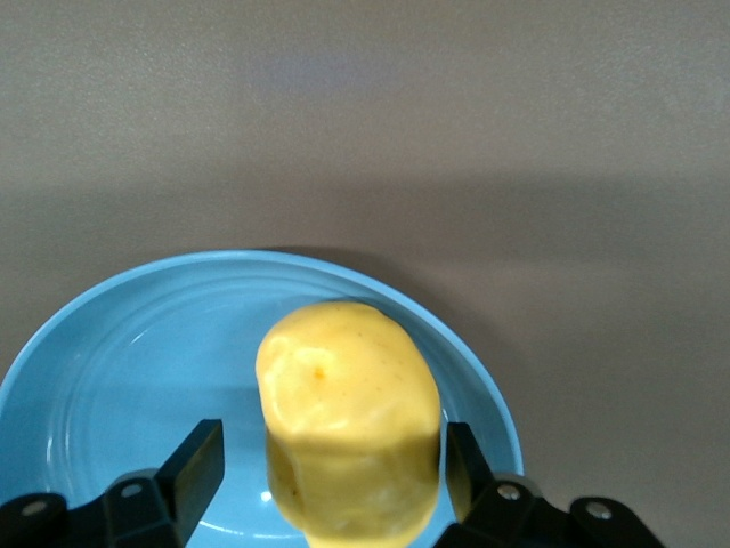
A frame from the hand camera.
Q: Which direction and how far sideways to align the fingertips with the blue plate at (148, 354)?
[1] 7.4cm left
[2] 7.4cm right
A: 1
Q: Can you tell how far the blue plate at (148, 354) is from the camera?
[1] 93.6cm
[2] 29.9cm
[3] 52.9cm
[4] 16.9cm
A: 4
Q: Wrist camera view: which way, up or down, to aim the gripper at the blue plate at (148, 354)?
[1] up
[2] down
A: 1
